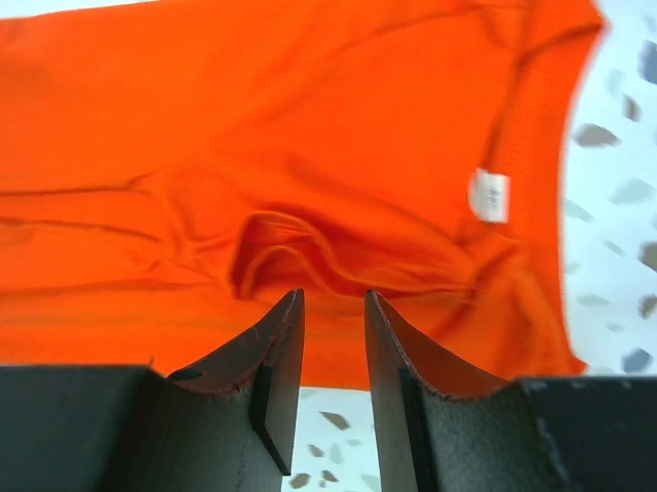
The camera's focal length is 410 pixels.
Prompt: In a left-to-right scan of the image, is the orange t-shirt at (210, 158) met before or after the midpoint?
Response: before

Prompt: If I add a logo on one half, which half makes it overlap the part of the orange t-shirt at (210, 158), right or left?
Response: left

